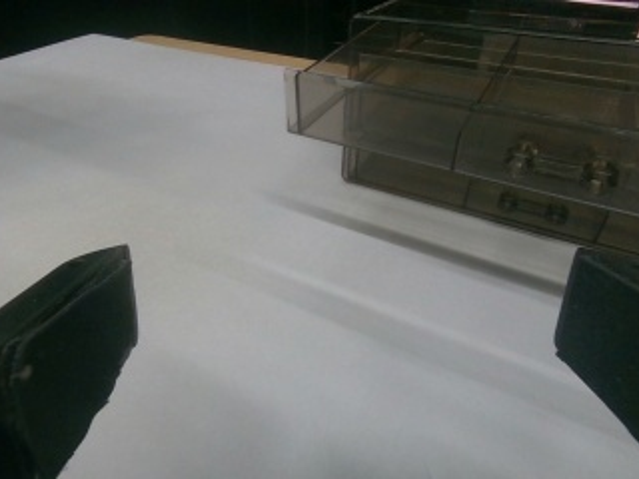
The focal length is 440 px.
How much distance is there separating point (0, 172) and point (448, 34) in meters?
0.33

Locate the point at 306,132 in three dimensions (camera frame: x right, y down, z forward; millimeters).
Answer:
(-6, -50, 204)

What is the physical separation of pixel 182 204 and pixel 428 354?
177 mm

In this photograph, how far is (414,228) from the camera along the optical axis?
0.26 metres

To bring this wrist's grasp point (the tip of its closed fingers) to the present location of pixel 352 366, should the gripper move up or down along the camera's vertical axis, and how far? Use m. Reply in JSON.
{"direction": "down", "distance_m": 0.048}

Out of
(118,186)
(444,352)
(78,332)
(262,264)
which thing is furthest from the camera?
(118,186)

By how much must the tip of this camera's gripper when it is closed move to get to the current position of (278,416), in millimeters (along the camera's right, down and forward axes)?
(-20, 62, 55)

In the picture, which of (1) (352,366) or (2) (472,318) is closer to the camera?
(1) (352,366)

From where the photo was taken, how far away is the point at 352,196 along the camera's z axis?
0.29 m

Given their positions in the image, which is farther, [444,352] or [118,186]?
[118,186]

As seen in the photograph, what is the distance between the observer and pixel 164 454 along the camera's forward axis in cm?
15.5

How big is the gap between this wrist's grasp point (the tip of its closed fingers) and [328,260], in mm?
126

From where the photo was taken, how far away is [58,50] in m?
0.56

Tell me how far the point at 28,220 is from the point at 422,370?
24.8 cm

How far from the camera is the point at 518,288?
0.737ft

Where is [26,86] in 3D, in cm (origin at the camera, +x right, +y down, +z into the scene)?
(-31.6, -16.5, 45.2)

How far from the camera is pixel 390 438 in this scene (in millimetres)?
162

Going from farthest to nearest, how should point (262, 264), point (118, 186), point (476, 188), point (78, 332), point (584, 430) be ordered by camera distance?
point (118, 186), point (476, 188), point (262, 264), point (584, 430), point (78, 332)

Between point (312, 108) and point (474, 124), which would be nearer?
point (474, 124)

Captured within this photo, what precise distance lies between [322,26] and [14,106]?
1382 mm

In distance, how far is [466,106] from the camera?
0.544 feet

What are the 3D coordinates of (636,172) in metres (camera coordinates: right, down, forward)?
(0.109, -0.023, 0.154)

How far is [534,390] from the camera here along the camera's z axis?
0.587 feet

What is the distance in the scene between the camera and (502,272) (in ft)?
0.77

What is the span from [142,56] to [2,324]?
0.56 metres

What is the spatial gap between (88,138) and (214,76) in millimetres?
173

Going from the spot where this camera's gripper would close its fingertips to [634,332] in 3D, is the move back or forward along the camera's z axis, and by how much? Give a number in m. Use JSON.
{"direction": "back", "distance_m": 0.040}
